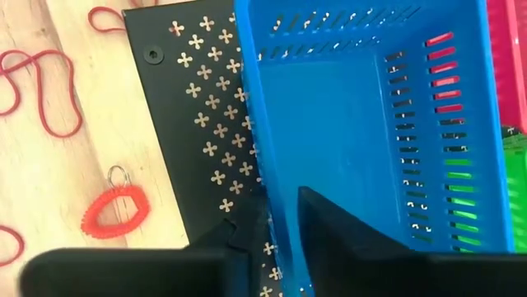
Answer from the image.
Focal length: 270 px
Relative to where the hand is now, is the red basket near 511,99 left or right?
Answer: Right, as far as I can tell.
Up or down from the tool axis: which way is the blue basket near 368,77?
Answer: Move the gripper up.
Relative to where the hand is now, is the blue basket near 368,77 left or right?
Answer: Right, as far as I can tell.
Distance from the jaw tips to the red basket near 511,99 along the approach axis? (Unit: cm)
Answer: That'd be 3.3 cm.
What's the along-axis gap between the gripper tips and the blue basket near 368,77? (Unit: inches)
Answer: Close to 2.8 in.
